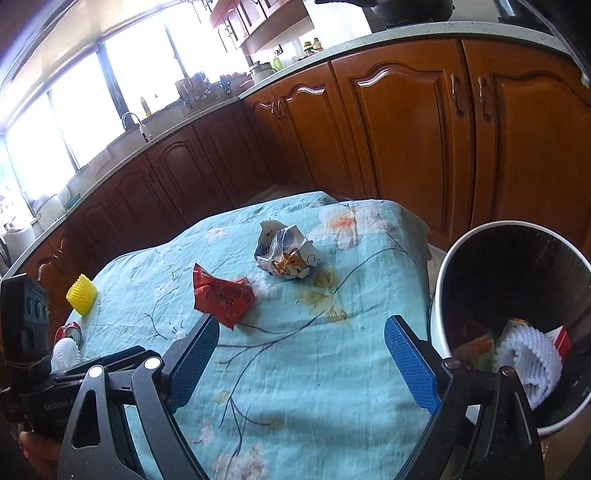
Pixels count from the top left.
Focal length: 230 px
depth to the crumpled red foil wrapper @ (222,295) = 8 inches
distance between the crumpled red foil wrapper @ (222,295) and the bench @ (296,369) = 4 inches
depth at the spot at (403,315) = 6 inches
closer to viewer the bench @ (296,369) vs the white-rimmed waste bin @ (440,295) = The white-rimmed waste bin
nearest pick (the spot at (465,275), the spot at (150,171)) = The spot at (465,275)
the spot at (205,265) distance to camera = 13 inches
